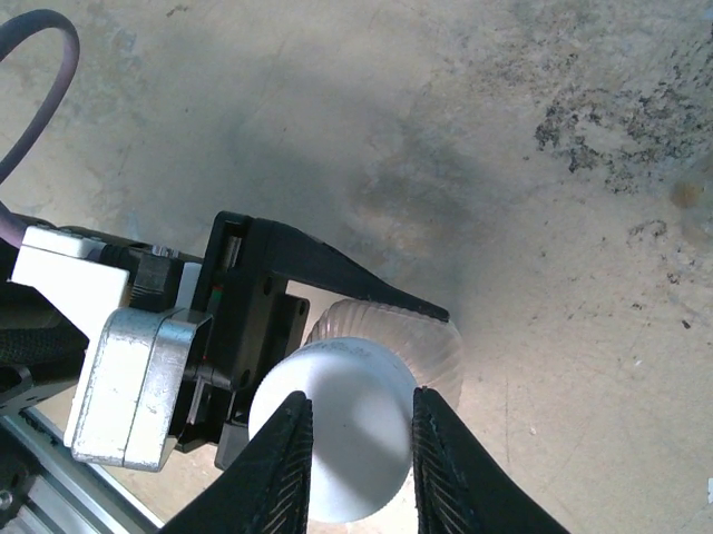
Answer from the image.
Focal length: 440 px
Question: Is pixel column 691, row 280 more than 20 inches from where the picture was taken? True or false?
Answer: false

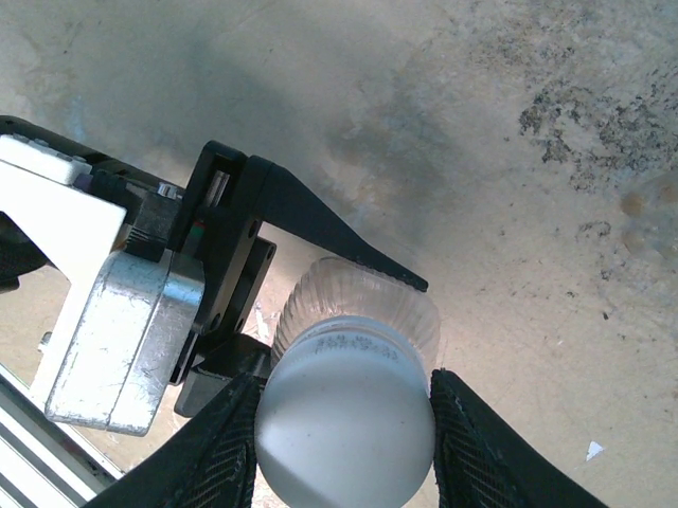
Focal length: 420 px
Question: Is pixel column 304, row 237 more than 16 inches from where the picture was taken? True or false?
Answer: false

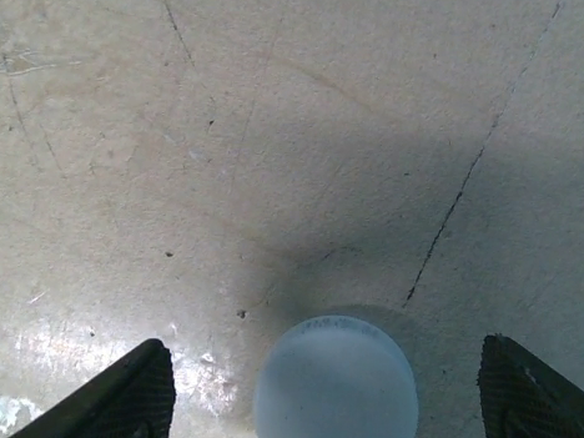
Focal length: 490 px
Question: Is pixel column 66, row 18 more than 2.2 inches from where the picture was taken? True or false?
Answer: true

